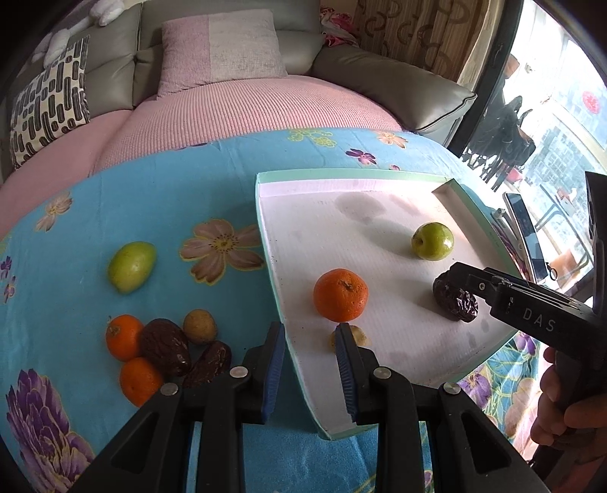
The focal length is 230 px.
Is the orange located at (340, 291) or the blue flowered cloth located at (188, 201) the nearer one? the orange
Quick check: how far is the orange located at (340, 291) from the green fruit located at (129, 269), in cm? approximately 16.5 centimetres
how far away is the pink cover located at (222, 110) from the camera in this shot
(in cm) approximately 36.2 centimetres
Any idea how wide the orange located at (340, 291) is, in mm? approximately 38 millimetres
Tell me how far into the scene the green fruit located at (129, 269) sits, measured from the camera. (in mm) approximately 146 millimetres
